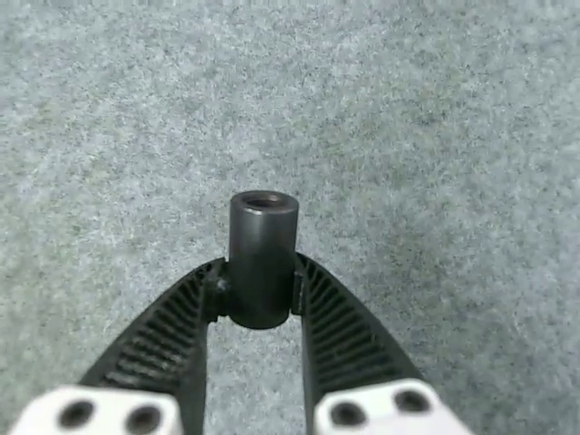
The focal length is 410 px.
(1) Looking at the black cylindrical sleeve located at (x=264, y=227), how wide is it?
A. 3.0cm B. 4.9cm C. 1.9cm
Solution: C
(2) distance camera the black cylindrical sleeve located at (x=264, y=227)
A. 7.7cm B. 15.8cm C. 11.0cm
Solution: C
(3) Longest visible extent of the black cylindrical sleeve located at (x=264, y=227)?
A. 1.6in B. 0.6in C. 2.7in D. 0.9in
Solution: A
